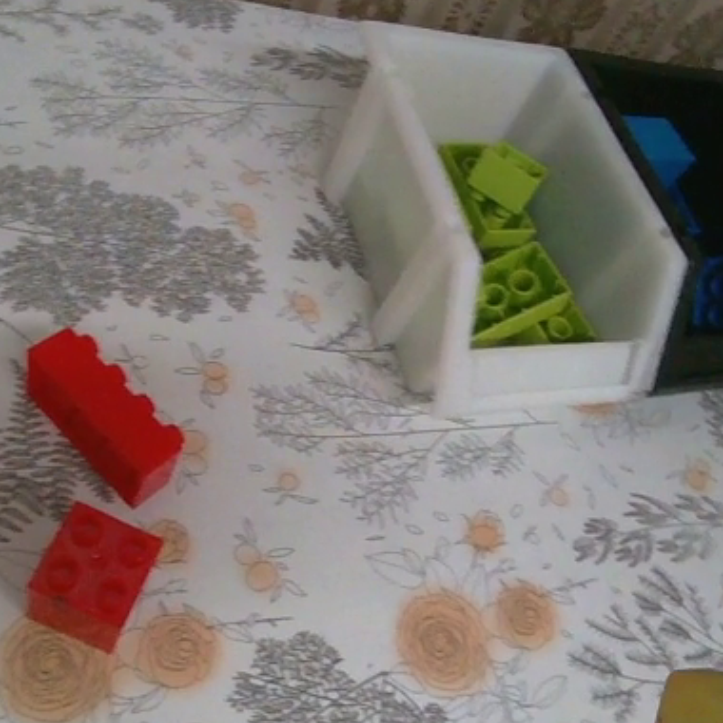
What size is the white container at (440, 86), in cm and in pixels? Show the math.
Actual span ≈ 18.6 cm
Opposite edges: (440, 33), (566, 402)
Apparent span = √((566 - 440)² + (402 - 33)²) = 390 px
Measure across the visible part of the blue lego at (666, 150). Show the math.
Actual span ≈ 3.7 cm
Opposite edges: (644, 116), (681, 173)
Apparent span = √((681 - 644)² + (173 - 116)²) = 68 px
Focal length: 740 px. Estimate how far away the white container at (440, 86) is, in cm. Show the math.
Depth = focal length × actual span / apparent span = 740 × 18.6 / 390 = 35.3 cm
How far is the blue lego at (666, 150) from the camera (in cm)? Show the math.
Depth = focal length × actual span / apparent span = 740 × 3.7 / 68 = 40.3 cm
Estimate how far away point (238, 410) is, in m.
0.316
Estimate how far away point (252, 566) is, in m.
0.286
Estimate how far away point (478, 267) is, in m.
0.287
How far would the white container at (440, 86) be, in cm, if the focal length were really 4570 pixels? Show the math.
Depth = focal length × actual span / apparent span = 4570 × 18.6 / 390 = 218.0 cm
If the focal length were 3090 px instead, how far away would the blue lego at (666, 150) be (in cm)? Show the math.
Depth = focal length × actual span / apparent span = 3090 × 3.7 / 68 = 168.1 cm
